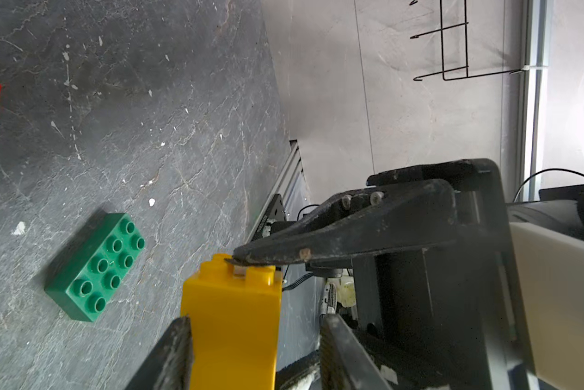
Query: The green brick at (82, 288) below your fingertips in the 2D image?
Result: No
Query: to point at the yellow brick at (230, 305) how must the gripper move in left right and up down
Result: Left: 0.8 centimeters / up: 0.6 centimeters
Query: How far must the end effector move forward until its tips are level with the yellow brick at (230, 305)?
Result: 0.6 centimeters
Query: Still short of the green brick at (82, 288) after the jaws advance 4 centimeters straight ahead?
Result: Yes
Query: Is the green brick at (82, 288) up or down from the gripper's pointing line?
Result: Down
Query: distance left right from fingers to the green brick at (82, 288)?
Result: Left: 10.9 centimeters
